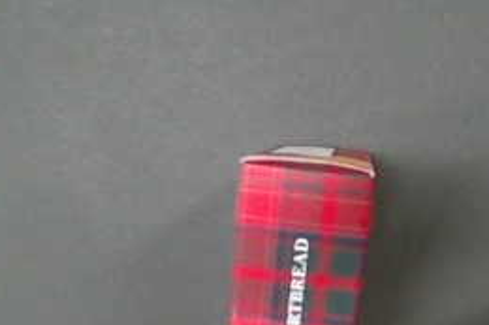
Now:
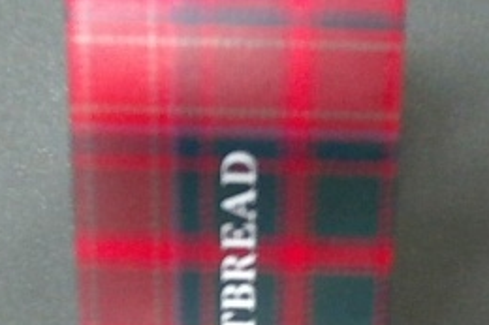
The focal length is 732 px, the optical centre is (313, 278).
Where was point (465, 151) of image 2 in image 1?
[450, 225]
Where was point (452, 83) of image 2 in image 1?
[447, 185]
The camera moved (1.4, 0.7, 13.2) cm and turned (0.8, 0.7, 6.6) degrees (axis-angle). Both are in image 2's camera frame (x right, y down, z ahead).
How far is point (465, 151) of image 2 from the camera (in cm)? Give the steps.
Match in image 1: (450, 225)
Lens distortion: small
With the camera's turn undone = (450, 225) rotated by (-0.8, -0.7, -6.6) degrees = (434, 221)
Shift in y = 221 - 151 = 70 px
Pixels from centre = 221 - 278 = -57 px
Depth = (focal length * move down - pixels from centre * move ahead) / shift = (732 * 0.7 - (-57) * 13.2) / 70 = (512.4 - (-752.4)) / 70 = 1264.8 / 70 = 18.1 cm
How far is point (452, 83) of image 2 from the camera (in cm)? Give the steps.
Match in image 1: (447, 185)
Lens distortion: small
With the camera's turn undone = (447, 185) rotated by (-0.8, -0.7, -6.6) degrees = (427, 181)
Shift in y = 181 - 83 = 98 px
Pixels from centre = 181 - 278 = -97 px
Depth = (focal length * move down - pixels from centre * move ahead) / shift = (732 * 0.7 - (-97) * 13.2) / 98 = (512.4 - (-1280.4)) / 98 = 1792.8 / 98 = 18.3 cm
